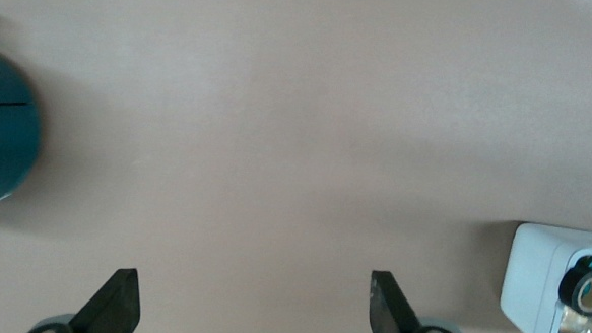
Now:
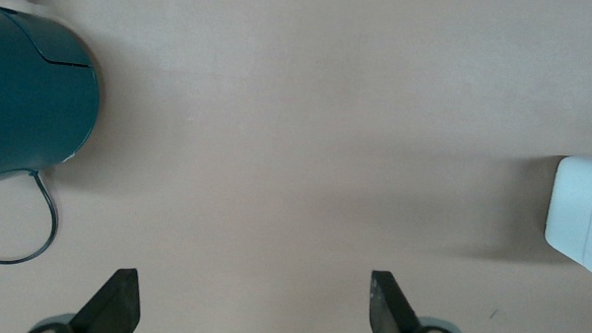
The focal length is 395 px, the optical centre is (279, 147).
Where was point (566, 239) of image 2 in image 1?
[520, 307]
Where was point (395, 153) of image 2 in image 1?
[349, 210]
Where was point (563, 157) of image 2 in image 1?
[520, 223]
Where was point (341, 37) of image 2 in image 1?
[299, 86]
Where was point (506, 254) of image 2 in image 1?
[460, 318]
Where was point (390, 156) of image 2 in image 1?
[344, 213]
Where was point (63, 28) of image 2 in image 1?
[4, 61]
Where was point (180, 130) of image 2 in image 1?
[125, 173]
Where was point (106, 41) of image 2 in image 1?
[51, 75]
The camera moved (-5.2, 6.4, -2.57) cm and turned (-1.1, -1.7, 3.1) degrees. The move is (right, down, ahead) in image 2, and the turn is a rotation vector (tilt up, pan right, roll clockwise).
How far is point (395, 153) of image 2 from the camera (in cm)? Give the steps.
In image 1: (349, 210)
Lens distortion: small
Without the rotation = (349, 210) rotated by (1.1, 1.7, -3.1) degrees = (364, 198)
Parallax in y = 198 - 153 = 45 px
Pixels from centre = 198 - 147 = 51 px
Depth = (focal length · move down - pixels from centre · move ahead) / parallax = (395 · 6.4 - 51 · (-2.57)) / 45 = (2528 - (-131.07)) / 45 = 2659.07 / 45 = 59.1 cm
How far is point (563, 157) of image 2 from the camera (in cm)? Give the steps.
In image 1: (520, 223)
Lens distortion: small
Without the rotation = (520, 223) rotated by (1.1, 1.7, -3.1) degrees = (539, 203)
Parallax in y = 203 - 157 = 46 px
Pixels from centre = 203 - 147 = 56 px
Depth = (focal length · move down - pixels from centre · move ahead) / parallax = (395 · 6.4 - 56 · (-2.57)) / 46 = (2528 - (-143.92)) / 46 = 2671.92 / 46 = 58.1 cm
